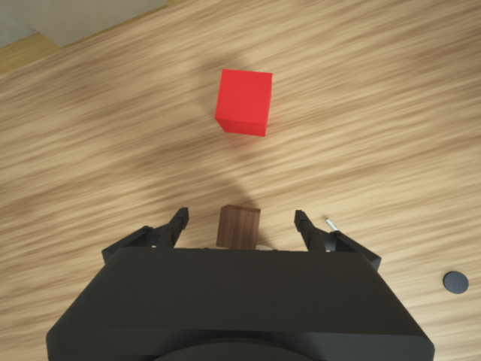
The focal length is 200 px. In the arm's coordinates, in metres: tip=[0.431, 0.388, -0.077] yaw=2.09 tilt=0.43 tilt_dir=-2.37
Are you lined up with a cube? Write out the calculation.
Cube: pixel (238, 227)
Spot straight below the gripper: (244, 211)
Gap right in the image ≈ -0.005 m
Gap up in the image ≈ -0.015 m
Image right, in the arm's axes = (cos(yaw), sin(yaw)) = (cos(2.09), sin(2.09)) = (-0.496, 0.868)
Image up, in the arm's axes = (-sin(yaw), cos(yaw)) = (-0.868, -0.496)
Move = gap right * image right + gap up * image up = -0.005 * (-0.496, 0.868) + (-0.015) * (-0.868, -0.496) = (0.015, 0.003) m
Target = tip + move = (0.431, 0.388) + (0.015, 0.003) = (0.446, 0.391) m
Distance to move = sqrt(0.015^2 + 0.003^2) = 0.015 m
Lined up (within 0.02 m)? 0.015 < 0.02, so yes
